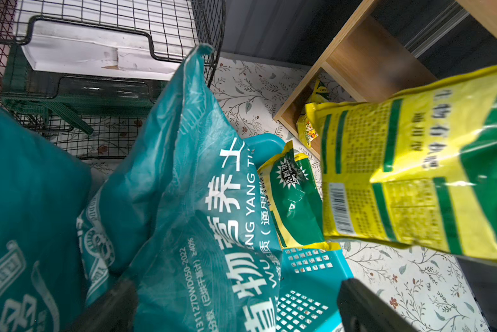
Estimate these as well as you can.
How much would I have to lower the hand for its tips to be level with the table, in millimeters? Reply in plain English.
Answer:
I'd estimate 271 mm.
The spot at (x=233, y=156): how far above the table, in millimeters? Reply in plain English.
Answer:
Its height is 221 mm.
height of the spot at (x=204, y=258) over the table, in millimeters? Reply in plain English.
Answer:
It's 219 mm up.
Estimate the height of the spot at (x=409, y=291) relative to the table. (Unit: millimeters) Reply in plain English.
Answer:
It's 0 mm up.
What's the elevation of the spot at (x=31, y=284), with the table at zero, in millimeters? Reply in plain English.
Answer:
It's 246 mm up.
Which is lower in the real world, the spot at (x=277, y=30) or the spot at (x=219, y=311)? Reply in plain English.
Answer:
The spot at (x=277, y=30) is lower.
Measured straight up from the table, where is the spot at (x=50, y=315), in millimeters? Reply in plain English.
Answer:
It's 236 mm up.
